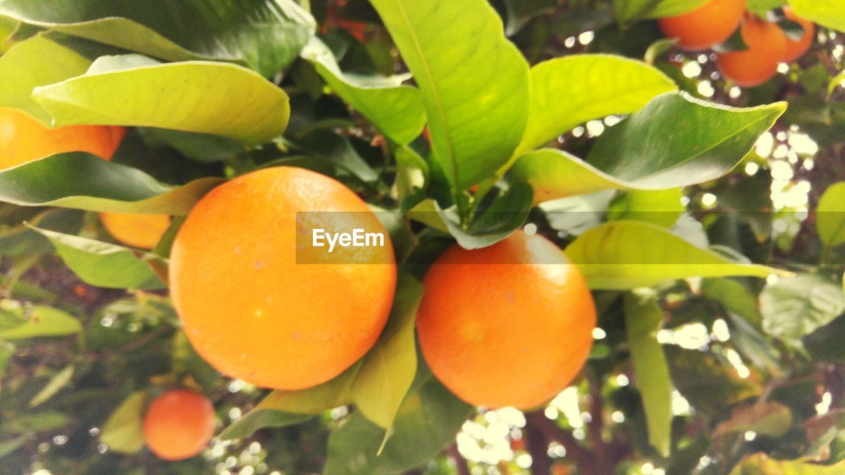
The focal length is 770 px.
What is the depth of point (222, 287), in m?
0.255
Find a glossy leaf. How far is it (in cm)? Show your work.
Pixel: (174, 99)
Edges: (32, 95), (288, 105)
Size in the image = sqrt((288 - 32)^2 + (105 - 95)^2) = 256 px
Real size ≈ 8.0 cm
Distance from the camera = focal length * real size / size in the image = 770 * 8.0 / 256 = 24.1 cm
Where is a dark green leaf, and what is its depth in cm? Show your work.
Pixel: (651, 365)
Edges: (637, 291), (664, 454)
Size in the image = sqrt((664 - 637)^2 + (454 - 291)^2) = 165 px
Real size ≈ 7.6 cm
Distance from the camera = focal length * real size / size in the image = 770 * 7.6 / 165 = 35.5 cm
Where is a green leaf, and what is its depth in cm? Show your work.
Pixel: (652, 149)
Edges: (513, 177), (781, 111)
Size in the image = sqrt((781 - 513)^2 + (177 - 111)^2) = 276 px
Real size ≈ 9.1 cm
Distance from the camera = focal length * real size / size in the image = 770 * 9.1 / 276 = 25.4 cm
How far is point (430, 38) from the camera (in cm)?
25.3
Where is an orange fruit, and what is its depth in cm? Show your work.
Pixel: (280, 278)
Edges: (193, 209), (368, 349)
Size in the image = sqrt((368 - 193)^2 + (349 - 209)^2) = 224 px
Real size ≈ 7.6 cm
Distance from the camera = focal length * real size / size in the image = 770 * 7.6 / 224 = 26.1 cm
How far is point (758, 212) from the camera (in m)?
0.399
